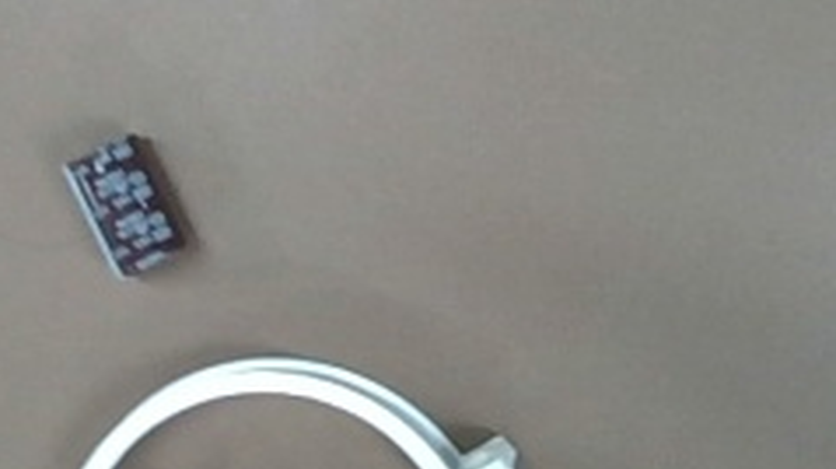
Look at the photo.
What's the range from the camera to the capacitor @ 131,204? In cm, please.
48.7cm
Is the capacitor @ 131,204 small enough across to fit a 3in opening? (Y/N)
Y
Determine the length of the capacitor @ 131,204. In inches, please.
2.0in
